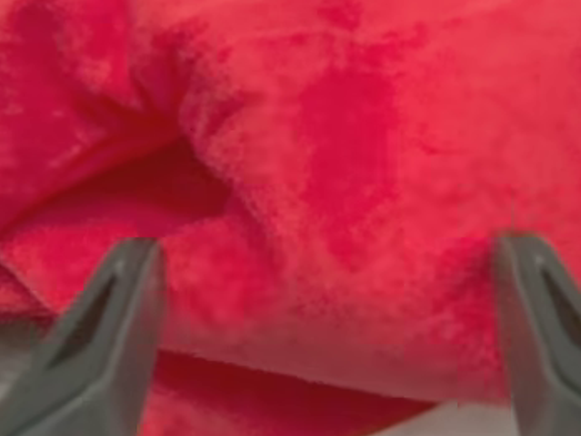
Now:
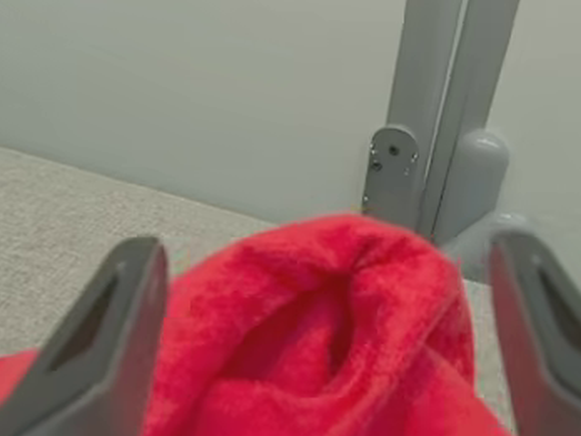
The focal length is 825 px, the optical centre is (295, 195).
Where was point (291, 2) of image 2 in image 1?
out of view
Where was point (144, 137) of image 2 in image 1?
out of view
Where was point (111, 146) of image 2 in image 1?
out of view
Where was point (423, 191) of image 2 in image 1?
out of view
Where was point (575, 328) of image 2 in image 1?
on the gripper
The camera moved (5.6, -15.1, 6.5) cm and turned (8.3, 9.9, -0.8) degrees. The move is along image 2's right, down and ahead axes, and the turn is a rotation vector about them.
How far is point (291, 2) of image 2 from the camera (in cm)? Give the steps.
Match in image 1: out of view, so can't triangulate
Depth by eye ≈ 57.4 cm
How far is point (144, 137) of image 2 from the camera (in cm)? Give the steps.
Match in image 1: out of view, so can't triangulate
Depth by eye ≈ 68.1 cm
